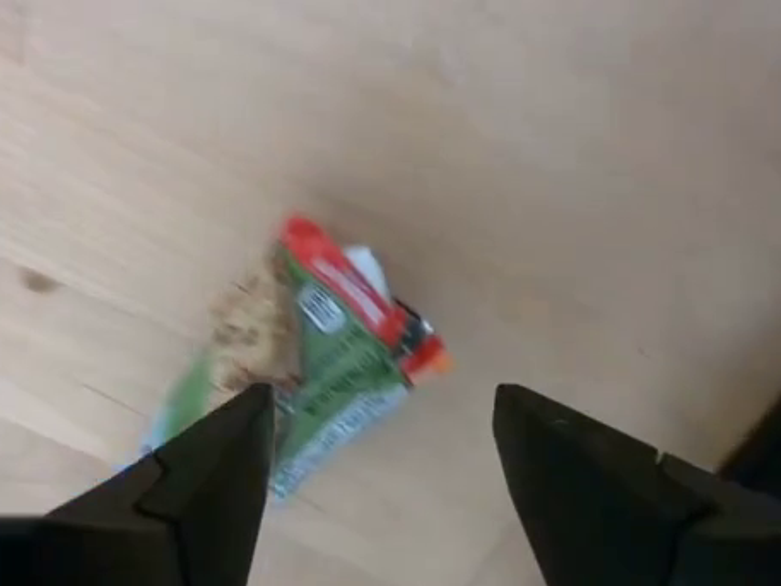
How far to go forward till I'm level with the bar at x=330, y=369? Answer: The bar at x=330, y=369 is 1.9 centimeters ahead.
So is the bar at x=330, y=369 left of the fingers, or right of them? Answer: Pretty sure it's left.
